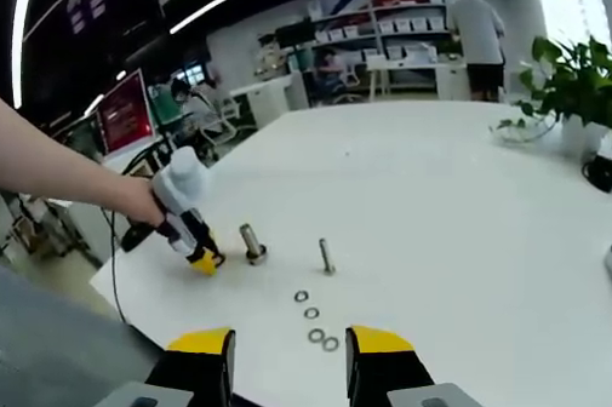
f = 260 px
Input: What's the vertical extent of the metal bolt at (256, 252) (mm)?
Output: 62 mm
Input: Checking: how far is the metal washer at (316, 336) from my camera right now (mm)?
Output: 270 mm
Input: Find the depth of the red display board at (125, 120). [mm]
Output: 721 mm
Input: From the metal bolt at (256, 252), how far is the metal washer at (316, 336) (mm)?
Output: 166 mm
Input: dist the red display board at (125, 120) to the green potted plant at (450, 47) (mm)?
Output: 3367 mm
